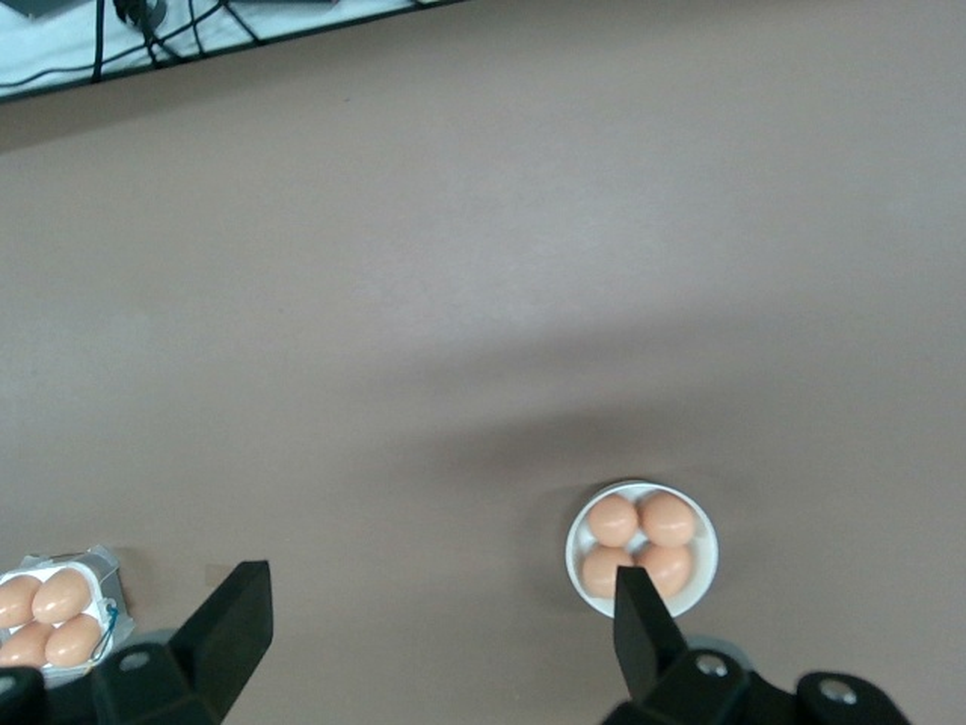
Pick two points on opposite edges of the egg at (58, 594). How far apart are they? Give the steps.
True size ≈ 4.1 cm
Edges: (50, 577), (70, 617)
Size in pixels = √((70 - 50)² + (617 - 577)²) = 45 px
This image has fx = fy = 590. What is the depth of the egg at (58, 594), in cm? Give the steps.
Distance = focal length × true size / size in pixels = 590 × 4.1 / 45 = 53.8 cm
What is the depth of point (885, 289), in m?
0.48
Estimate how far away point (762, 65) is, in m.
0.47
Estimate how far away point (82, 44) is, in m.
0.51
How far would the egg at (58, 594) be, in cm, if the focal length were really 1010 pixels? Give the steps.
Distance = focal length × true size / size in pixels = 1010 × 4.1 / 45 = 92.0 cm
